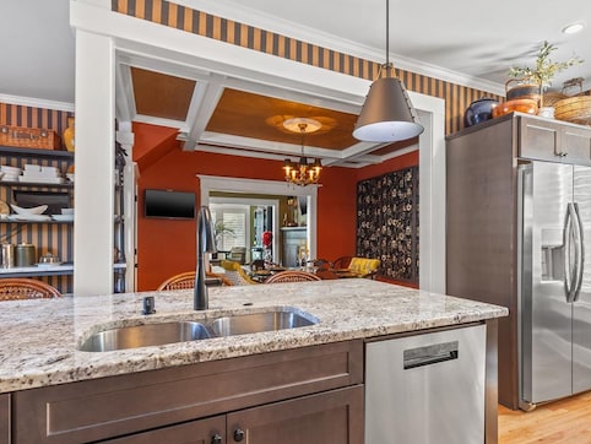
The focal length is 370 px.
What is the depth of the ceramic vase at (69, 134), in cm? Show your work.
Edges: (69, 117), (69, 152)
Real size ~ 34.9 cm
Apparent size = 152 - 117 = 35 px
Depth = focal length * real size / apparent size = 370 * 34.9 / 35 = 368.9 cm
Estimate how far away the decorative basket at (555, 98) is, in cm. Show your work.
Edges: (540, 98), (568, 96)
Real size ~ 24.9 cm
Apparent size = sqrt((568 - 540)**2 + (98 - 96)**2) = 28 px
Depth = focal length * real size / apparent size = 370 * 24.9 / 28 = 329.0 cm
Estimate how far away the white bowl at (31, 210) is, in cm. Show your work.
Edges: (10, 207), (47, 208)
Real size ~ 38.5 cm
Apparent size = sqrt((47 - 10)**2 + (208 - 207)**2) = 37 px
Depth = focal length * real size / apparent size = 370 * 38.5 / 37 = 385.0 cm
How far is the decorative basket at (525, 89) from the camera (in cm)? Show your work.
Edges: (505, 90), (540, 89)
Real size ~ 27.4 cm
Apparent size = sqrt((540 - 505)**2 + (90 - 89)**2) = 35 px
Depth = focal length * real size / apparent size = 370 * 27.4 / 35 = 289.7 cm
